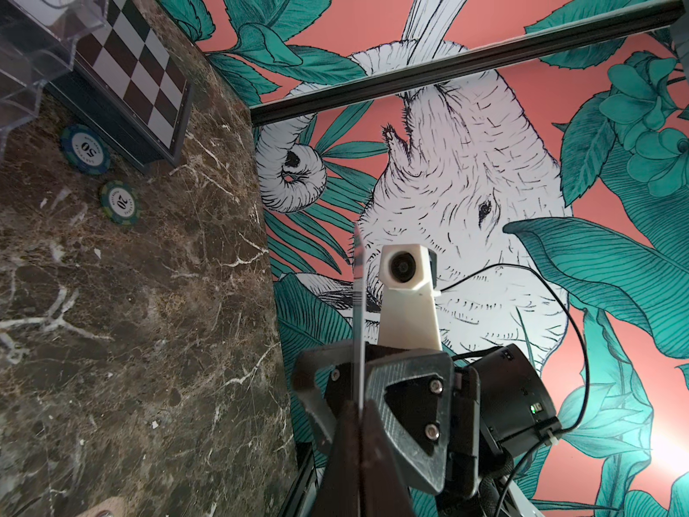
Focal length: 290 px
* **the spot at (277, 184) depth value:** 71.0 cm.
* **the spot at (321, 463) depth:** 66.5 cm.
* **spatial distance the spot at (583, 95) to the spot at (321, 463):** 95.9 cm.
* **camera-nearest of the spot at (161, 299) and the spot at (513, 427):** The spot at (513, 427).
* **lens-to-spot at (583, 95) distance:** 60.4 cm.
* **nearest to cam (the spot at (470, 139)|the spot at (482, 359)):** The spot at (482, 359).
